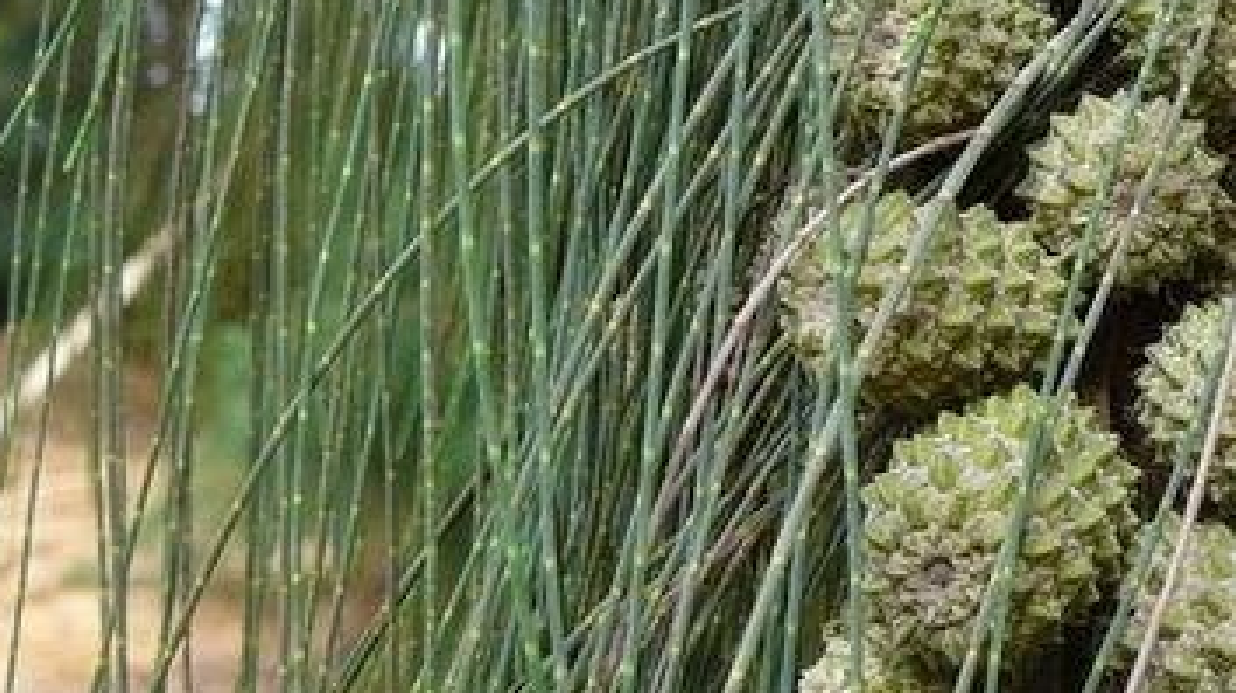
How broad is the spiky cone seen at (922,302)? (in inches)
Around 0.6in across.
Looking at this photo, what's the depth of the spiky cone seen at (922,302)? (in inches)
About 10.1in.
